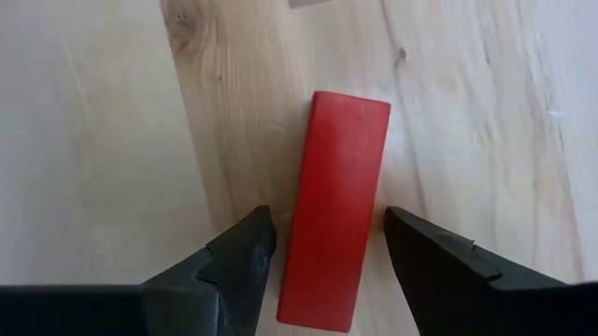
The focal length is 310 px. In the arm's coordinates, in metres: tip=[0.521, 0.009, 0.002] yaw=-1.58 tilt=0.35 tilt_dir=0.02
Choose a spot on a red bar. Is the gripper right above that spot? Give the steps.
Red bar: pixel (336, 205)
Going straight down, the gripper lands at: (332, 222)
Gap right in the image ≈ 0.001 m
Gap up in the image ≈ 0.008 m
Image right, in the arm's axes = (cos(yaw), sin(yaw)) = (cos(-1.58), sin(-1.58)) = (-0.009, -1.000)
Image up, in the arm's axes = (-sin(yaw), cos(yaw)) = (1.000, -0.009)
Move = gap right × image right + gap up × image up = 0.001 × (-0.009, -1.000) + 0.008 × (1.000, -0.009) = (0.008, -0.001) m
Goal = tip + move = (0.521, 0.009) + (0.008, -0.001) = (0.529, 0.008) m
Distance to move = √(0.008² + (-0.001)²) = 0.008 m
Lined up (within 0.02 m)? 0.008 < 0.02, so yes
